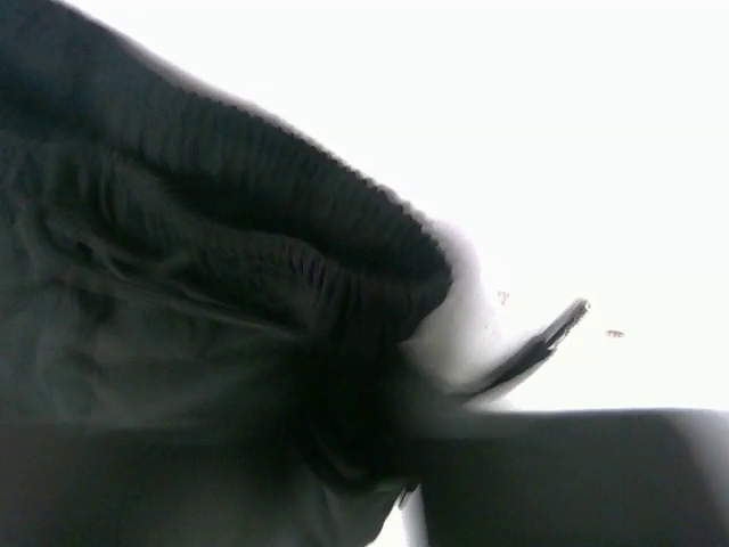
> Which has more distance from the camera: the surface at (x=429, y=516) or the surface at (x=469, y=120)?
the surface at (x=469, y=120)
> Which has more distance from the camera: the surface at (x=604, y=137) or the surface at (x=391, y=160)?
the surface at (x=391, y=160)
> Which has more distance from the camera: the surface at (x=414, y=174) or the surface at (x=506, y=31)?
the surface at (x=414, y=174)
